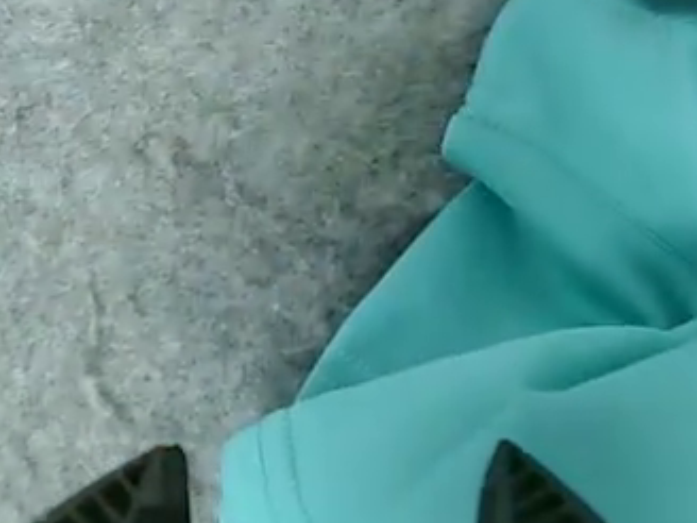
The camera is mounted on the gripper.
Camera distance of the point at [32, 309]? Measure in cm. 24.3 centimeters
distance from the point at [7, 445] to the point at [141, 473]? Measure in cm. 13.3 centimeters
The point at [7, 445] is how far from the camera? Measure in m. 0.237 meters
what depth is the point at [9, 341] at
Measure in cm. 24.2 centimeters
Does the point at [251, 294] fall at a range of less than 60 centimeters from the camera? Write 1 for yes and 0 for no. 1
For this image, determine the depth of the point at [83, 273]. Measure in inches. 9.5 inches
